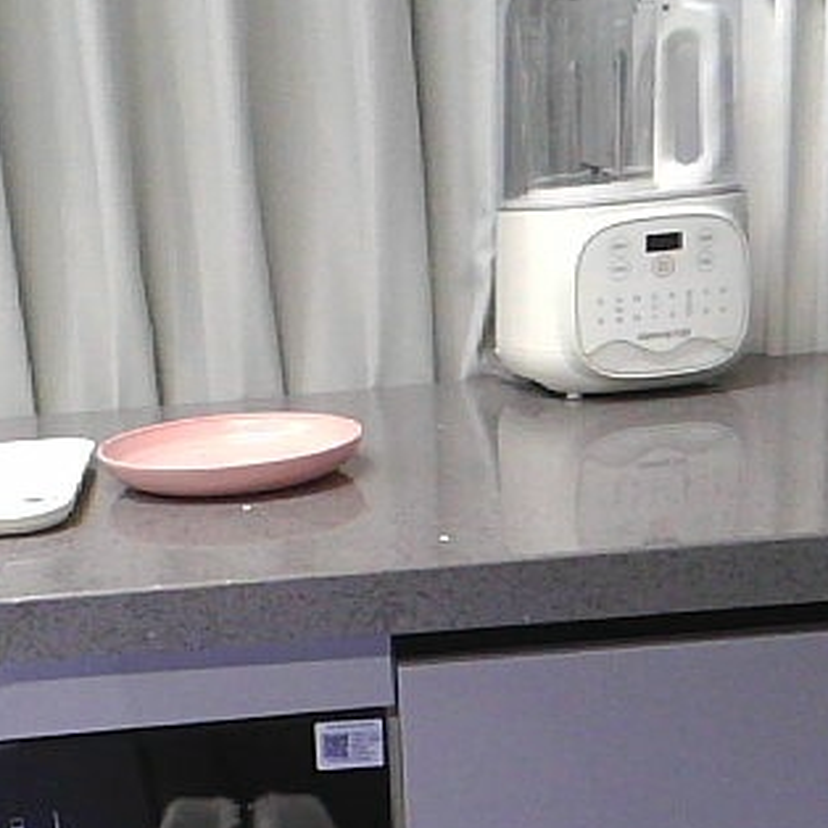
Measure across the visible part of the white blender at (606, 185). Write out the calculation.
True size: about 21.1 cm
Opposite edges: (504, 185), (737, 185)
Size in the image = 737 - 504 = 233 px
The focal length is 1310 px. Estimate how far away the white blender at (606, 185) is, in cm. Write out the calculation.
Distance = focal length * true size / size in the image = 1310 * 21.1 / 233 = 118.6 cm
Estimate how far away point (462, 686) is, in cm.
75.9
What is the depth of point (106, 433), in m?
1.202
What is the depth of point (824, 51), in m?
1.250
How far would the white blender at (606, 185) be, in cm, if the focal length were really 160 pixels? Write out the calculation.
Distance = focal length * true size / size in the image = 160 * 21.1 / 233 = 14.5 cm
